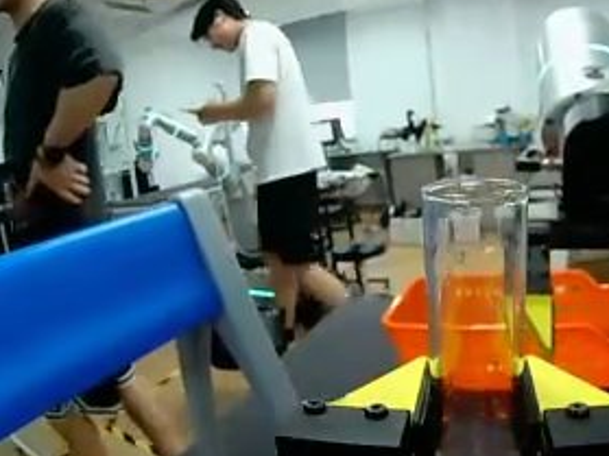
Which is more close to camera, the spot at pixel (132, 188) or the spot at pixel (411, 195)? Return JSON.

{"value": "spot at pixel (411, 195)"}

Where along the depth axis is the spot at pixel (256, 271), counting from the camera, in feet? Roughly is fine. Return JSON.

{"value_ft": 9}

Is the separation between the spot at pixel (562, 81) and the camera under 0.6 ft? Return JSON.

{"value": false}

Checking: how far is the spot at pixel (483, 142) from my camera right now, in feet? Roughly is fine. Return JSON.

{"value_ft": 13}

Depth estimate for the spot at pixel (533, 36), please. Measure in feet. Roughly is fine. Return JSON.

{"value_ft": 14}

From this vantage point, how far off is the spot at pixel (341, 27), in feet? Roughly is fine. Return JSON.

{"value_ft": 18}

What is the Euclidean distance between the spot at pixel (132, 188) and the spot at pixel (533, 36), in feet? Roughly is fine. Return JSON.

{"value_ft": 16}

